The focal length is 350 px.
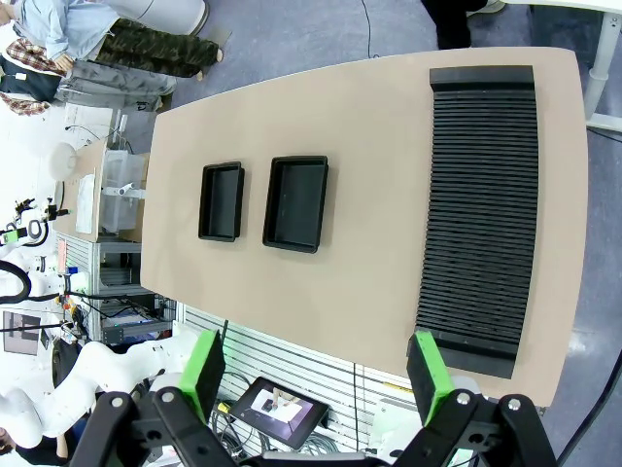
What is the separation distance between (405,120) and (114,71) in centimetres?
244.8

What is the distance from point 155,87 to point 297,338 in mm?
2583

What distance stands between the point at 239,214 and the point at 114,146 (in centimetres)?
320.9

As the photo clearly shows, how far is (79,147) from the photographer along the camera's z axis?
9.520 feet

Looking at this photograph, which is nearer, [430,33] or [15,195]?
[430,33]

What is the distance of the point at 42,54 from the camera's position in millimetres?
1592

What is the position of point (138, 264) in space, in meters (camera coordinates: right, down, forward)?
(-1.298, 0.156, 2.411)

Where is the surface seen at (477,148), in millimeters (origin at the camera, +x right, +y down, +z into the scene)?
(268, -152, 499)

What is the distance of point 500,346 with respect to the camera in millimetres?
467

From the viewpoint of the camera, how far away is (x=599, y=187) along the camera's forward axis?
3.285ft

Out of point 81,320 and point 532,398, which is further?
point 81,320

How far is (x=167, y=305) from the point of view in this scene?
7.865 ft

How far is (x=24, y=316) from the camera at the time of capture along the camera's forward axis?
2092 mm

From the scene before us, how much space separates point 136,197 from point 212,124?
4.918ft

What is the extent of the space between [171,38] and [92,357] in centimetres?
206.6

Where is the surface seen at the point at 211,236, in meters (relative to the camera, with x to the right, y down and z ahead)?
(-0.245, -0.016, 0.838)

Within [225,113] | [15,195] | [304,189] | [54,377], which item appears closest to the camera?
[304,189]

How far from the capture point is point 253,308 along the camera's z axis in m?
0.795

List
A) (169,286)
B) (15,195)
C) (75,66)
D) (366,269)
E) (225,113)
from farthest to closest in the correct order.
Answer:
1. (15,195)
2. (75,66)
3. (169,286)
4. (225,113)
5. (366,269)

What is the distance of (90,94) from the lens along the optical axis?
208.5cm

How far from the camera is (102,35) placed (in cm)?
151.9

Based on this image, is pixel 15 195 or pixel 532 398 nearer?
pixel 532 398

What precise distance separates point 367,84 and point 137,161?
77.80 inches
